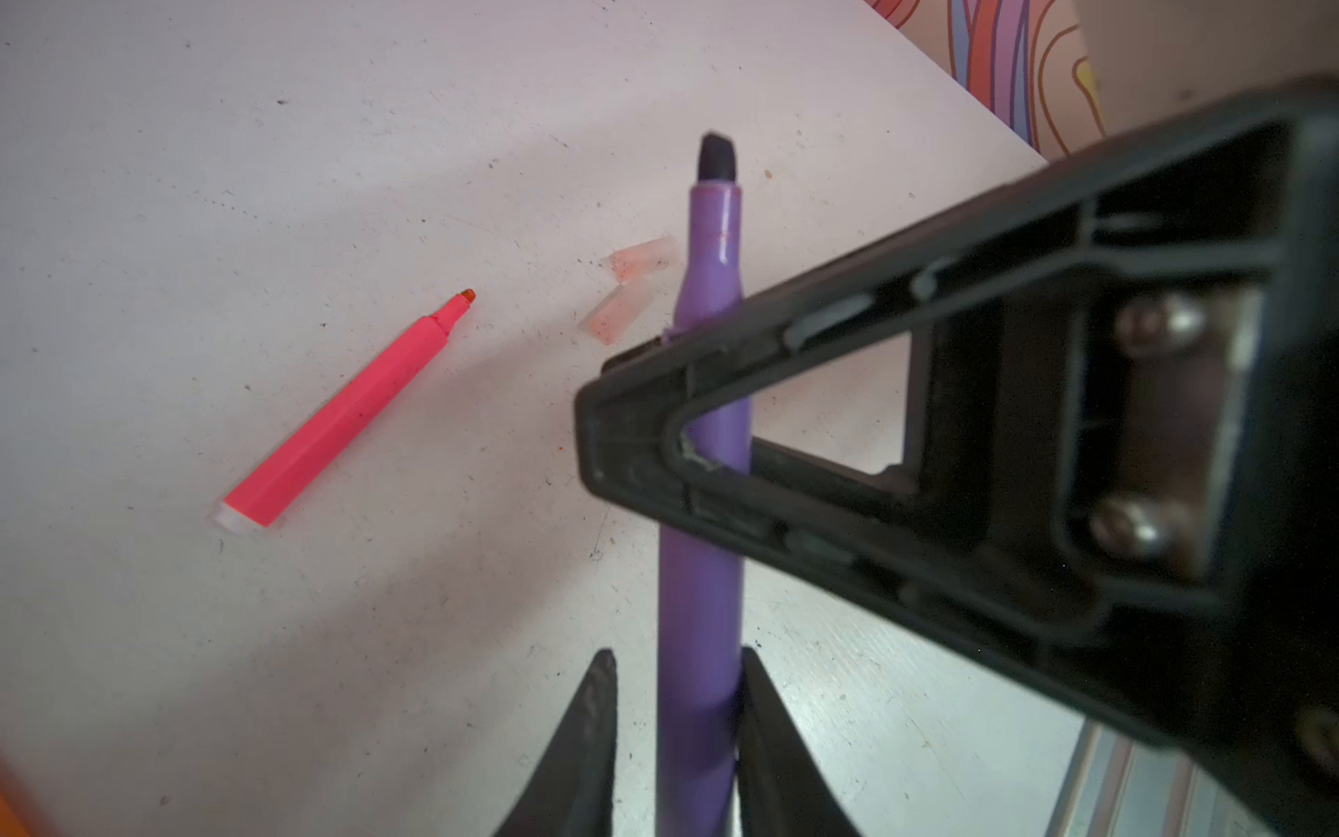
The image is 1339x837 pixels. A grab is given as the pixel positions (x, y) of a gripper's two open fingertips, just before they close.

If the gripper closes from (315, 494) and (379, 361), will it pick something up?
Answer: No

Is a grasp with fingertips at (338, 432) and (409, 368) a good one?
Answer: No

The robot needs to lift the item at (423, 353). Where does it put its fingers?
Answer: [[338, 374], [411, 422]]

